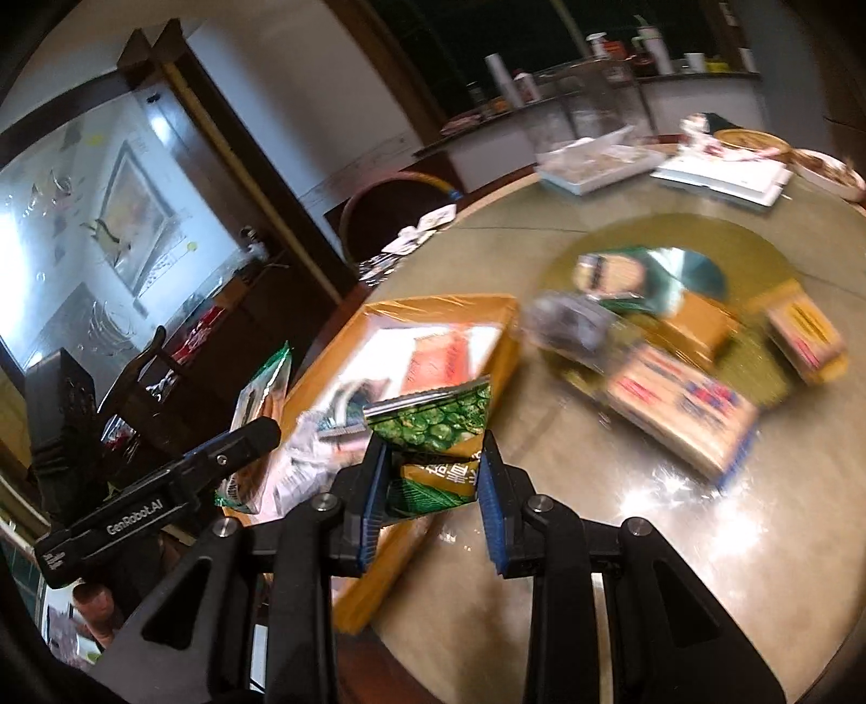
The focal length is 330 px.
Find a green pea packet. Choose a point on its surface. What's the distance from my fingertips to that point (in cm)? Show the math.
Where the fingertips would meet: pixel (432, 449), depth ≈ 12.9 cm
Green pea packet: pixel (434, 431), depth ≈ 11.2 cm
Ahead = object depth − fingertip depth = 11.2 − 12.9 = -1.7 cm
Right of the fingertips ≈ 0.1 cm
Down from the fingertips ≈ -1.1 cm
Distance = √(ahead² + right² + down²) = √((-1.7)² + 0.1² + (-1.1)²) = 2.0 cm
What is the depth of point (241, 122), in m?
1.165
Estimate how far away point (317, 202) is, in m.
1.701
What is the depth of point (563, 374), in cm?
27.7
